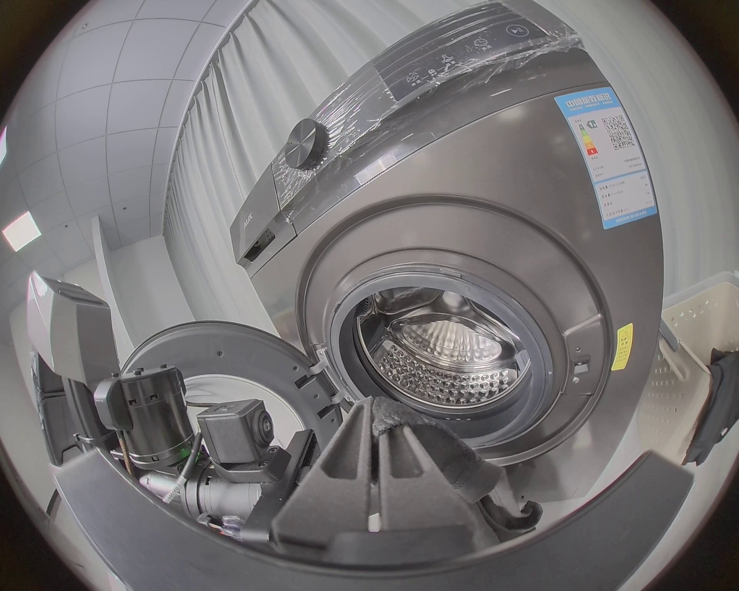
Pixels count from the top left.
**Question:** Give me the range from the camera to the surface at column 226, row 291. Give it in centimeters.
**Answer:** 164.3

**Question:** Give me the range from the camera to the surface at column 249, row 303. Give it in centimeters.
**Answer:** 145.1

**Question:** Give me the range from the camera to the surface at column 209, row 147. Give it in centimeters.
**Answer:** 106.7

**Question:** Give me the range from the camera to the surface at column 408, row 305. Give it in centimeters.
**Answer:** 57.8

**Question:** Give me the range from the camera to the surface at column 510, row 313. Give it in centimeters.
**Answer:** 16.8

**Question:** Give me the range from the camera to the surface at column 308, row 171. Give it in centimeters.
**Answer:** 20.1

